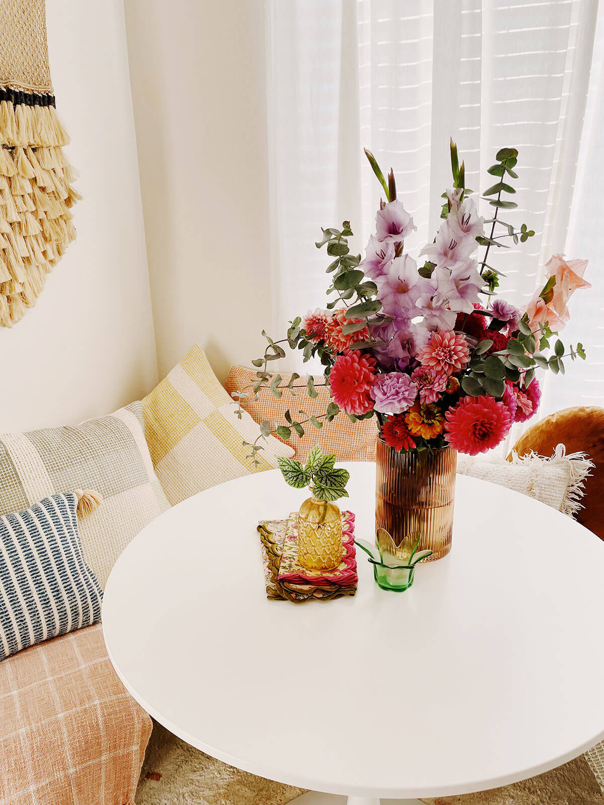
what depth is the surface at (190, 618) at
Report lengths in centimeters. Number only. 155
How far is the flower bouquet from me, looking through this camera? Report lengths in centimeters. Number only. 149
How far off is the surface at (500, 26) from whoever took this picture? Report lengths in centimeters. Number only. 221
